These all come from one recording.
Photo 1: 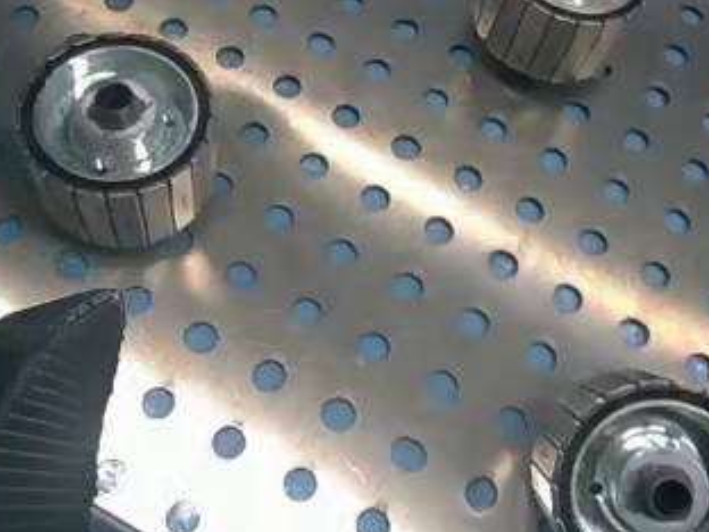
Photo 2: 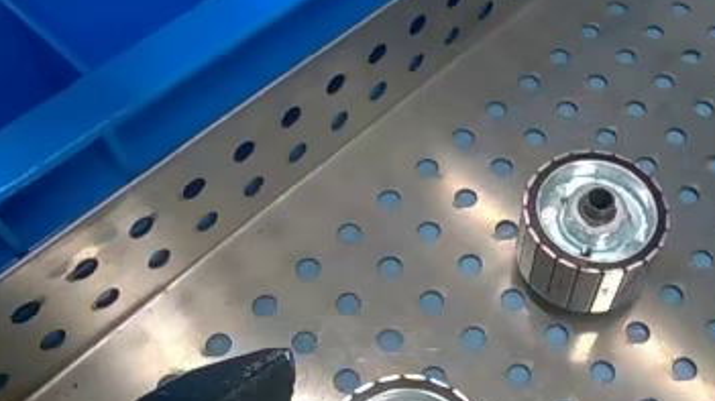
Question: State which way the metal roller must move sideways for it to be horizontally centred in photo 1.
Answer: right

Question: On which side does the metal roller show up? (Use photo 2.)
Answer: right

